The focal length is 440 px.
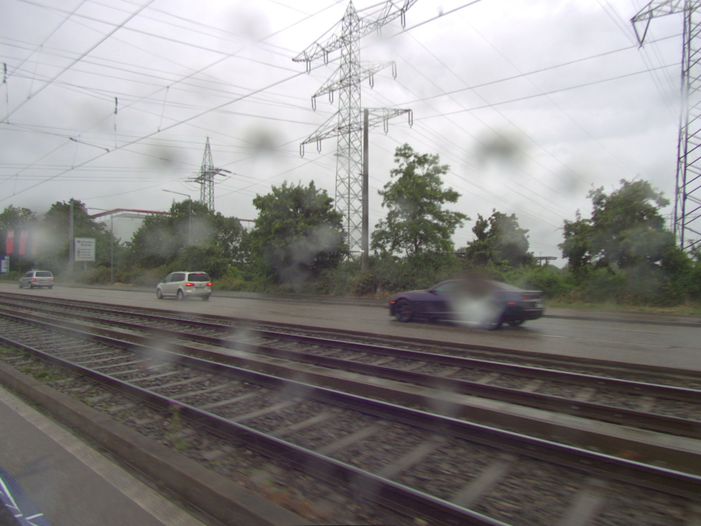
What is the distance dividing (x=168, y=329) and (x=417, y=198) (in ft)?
55.0

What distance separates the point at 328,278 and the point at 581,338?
19.7m

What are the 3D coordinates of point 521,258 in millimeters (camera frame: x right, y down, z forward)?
(13939, -320, 35822)

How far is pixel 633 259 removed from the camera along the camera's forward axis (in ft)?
59.7

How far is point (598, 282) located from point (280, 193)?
65.0 ft

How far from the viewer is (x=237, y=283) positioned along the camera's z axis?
121 ft

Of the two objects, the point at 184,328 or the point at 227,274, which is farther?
the point at 227,274

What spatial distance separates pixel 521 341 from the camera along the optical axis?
32.9 ft

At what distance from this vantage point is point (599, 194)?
20.3 metres

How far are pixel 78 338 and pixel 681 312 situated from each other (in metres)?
20.4

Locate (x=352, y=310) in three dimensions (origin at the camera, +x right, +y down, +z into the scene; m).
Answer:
(0.10, 2.15, 20.13)

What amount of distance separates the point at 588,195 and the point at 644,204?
2237mm

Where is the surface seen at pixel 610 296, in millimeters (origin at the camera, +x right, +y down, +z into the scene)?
(11644, 1451, 19790)

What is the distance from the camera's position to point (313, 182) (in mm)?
32085

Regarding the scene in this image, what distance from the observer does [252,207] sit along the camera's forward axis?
31.3m

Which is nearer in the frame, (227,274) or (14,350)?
(14,350)

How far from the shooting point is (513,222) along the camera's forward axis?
38224 mm

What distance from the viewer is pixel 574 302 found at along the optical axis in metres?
10.6

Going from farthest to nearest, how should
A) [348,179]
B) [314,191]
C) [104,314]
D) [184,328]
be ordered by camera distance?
[348,179] → [314,191] → [104,314] → [184,328]

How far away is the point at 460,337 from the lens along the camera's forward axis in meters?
10.6

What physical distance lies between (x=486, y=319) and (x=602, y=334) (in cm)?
292

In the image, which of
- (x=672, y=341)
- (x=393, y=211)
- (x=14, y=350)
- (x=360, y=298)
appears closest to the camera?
(x=14, y=350)

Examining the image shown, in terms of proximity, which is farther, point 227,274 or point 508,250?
point 227,274
